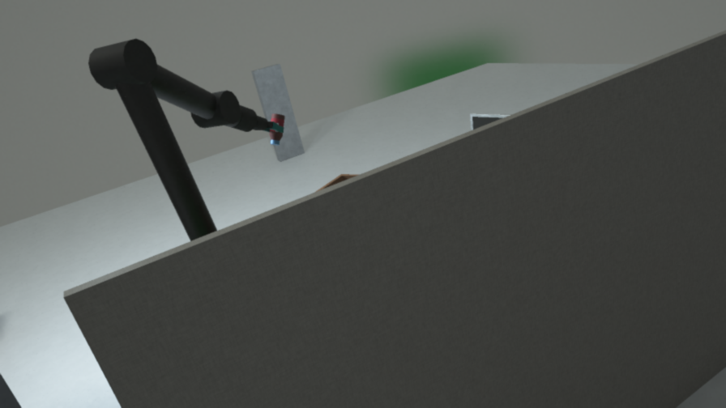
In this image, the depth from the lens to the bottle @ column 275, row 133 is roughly 1.7 meters.
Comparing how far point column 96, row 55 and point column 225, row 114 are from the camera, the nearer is point column 96, row 55.
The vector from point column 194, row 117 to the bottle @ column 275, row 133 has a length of 0.3 meters.
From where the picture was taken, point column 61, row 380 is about 2.3 meters away.
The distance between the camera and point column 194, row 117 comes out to 1.5 meters.
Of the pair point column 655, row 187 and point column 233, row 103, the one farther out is point column 233, row 103.
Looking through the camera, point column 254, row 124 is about 1.6 meters away.
